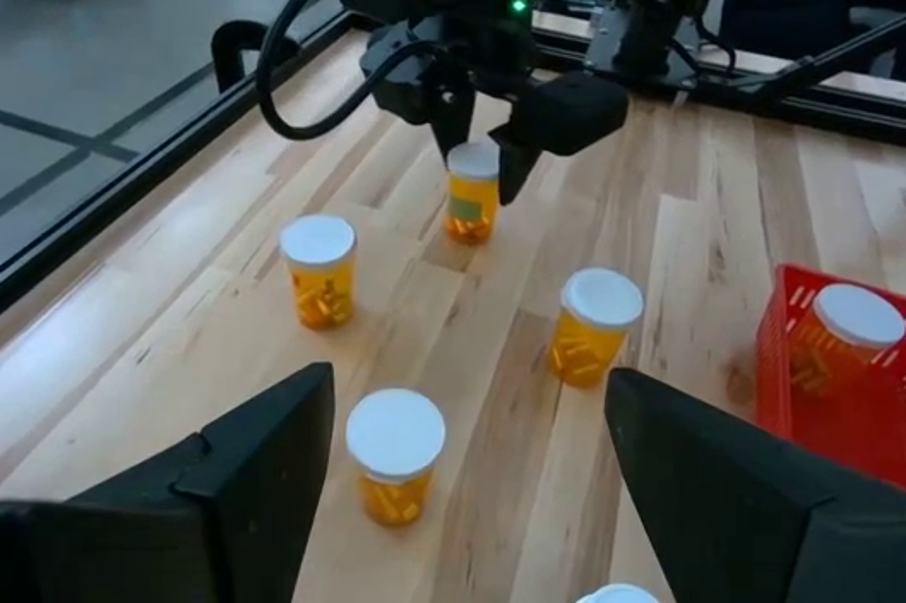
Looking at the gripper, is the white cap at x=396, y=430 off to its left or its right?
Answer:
Should be left.
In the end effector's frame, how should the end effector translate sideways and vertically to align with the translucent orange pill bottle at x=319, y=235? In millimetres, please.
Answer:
Aligning the claw with the translucent orange pill bottle at x=319, y=235 in gripper coordinates takes 77 millimetres left and 23 millimetres down.
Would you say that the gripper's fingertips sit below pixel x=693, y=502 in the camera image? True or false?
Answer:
False.
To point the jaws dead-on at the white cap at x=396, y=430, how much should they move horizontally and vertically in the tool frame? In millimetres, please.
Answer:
Aligning the claw with the white cap at x=396, y=430 in the gripper's own frame takes 25 millimetres left and 85 millimetres down.
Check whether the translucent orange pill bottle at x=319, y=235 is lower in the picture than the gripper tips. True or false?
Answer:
False.
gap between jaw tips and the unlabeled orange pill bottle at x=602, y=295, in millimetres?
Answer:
The fingertips are 227 millimetres from the unlabeled orange pill bottle at x=602, y=295.
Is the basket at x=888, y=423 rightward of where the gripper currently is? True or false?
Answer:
true
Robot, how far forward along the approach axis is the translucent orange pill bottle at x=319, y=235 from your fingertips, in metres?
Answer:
Close to 0.23 metres.
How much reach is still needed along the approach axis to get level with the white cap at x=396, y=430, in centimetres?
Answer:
Around 12 centimetres to go.
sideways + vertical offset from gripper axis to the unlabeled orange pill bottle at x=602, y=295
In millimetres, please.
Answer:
The alignment correction needed for the unlabeled orange pill bottle at x=602, y=295 in gripper coordinates is 88 millimetres right and 51 millimetres down.
